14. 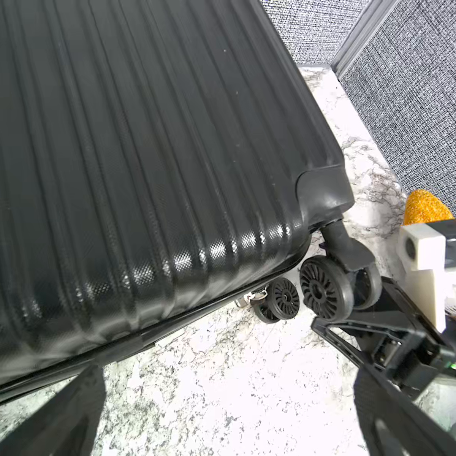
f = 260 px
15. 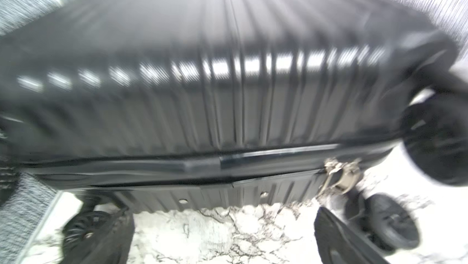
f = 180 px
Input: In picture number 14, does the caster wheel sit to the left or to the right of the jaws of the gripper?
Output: Right.
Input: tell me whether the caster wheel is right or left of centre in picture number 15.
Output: Left.
